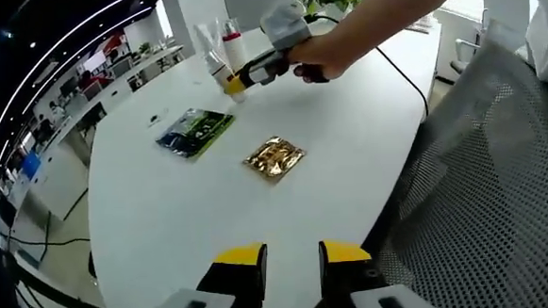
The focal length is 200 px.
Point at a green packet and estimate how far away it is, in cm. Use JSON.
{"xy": [195, 130], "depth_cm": 34.3}
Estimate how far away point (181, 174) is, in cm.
27.3
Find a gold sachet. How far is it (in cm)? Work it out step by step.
Position in the image: (274, 157)
Edge pixels: (260, 173), (290, 143)
Size in the image = √((290 - 260)² + (173 - 143)²) = 42 px
True size ≈ 5.8 cm
Distance = focal length × true size / size in the image = 200 × 5.8 / 42 = 27.6 cm
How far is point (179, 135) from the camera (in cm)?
34.1
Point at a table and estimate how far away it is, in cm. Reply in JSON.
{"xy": [166, 216], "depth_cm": 21.9}
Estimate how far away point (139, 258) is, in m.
0.174
